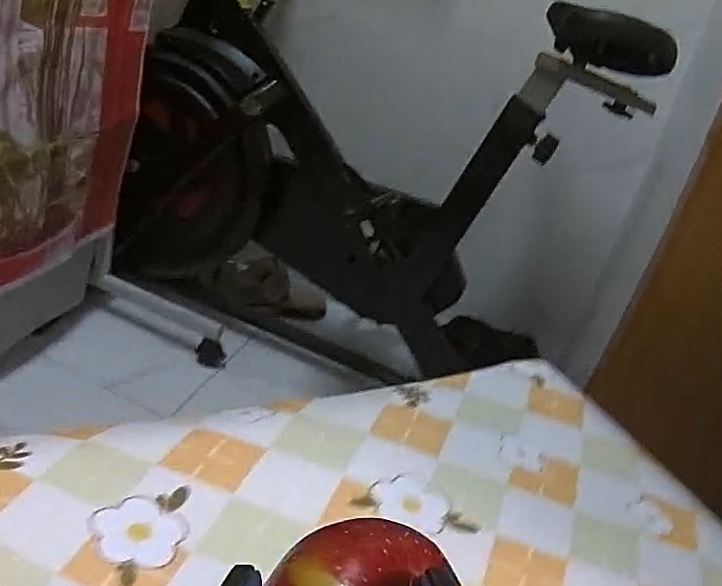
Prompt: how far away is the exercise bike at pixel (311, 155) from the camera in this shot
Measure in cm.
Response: 125 cm

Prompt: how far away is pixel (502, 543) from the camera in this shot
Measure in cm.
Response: 45 cm

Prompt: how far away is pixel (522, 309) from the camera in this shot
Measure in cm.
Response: 153 cm

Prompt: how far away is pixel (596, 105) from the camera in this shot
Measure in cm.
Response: 133 cm

